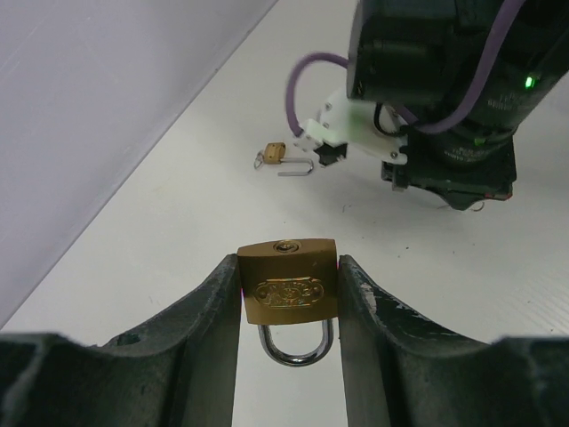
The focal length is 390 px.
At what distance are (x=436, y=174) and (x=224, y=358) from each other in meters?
0.24

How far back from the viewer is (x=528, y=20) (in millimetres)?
178

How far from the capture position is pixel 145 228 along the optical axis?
0.63 metres

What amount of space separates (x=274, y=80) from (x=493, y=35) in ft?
1.57

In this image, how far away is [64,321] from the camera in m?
0.63

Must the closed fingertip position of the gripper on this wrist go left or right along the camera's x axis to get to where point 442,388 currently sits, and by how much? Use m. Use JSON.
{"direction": "right", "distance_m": 0.017}

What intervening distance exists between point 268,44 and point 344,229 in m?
0.40

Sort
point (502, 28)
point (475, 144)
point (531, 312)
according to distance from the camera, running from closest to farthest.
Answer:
point (502, 28) < point (475, 144) < point (531, 312)

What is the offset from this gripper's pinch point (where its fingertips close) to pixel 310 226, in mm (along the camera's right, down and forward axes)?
(30, -3, 334)

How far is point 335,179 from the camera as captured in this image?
494 mm

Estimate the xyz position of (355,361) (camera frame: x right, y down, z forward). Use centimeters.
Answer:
(1.8, 3.7, 9.5)

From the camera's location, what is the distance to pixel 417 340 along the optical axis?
0.07 meters

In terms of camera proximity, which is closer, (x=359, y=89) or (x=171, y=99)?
(x=359, y=89)

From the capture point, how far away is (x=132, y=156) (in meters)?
0.72

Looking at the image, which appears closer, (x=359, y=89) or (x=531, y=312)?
(x=359, y=89)

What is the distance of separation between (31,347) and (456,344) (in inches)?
2.52

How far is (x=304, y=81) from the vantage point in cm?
59.4

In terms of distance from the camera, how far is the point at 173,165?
0.66m

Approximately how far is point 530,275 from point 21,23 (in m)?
0.69

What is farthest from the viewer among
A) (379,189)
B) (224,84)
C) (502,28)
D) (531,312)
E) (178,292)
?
(224,84)

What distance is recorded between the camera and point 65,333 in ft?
2.04

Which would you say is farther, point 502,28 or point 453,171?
point 453,171

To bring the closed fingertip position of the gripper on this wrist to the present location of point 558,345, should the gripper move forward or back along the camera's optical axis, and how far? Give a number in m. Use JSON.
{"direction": "back", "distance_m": 0.116}

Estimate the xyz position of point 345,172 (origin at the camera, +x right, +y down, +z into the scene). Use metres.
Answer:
(0.078, -0.053, 0.492)

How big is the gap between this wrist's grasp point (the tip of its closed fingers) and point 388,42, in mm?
130

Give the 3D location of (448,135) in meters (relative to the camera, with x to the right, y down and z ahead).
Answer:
(0.112, -0.053, 0.259)

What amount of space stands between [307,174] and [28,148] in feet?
1.46
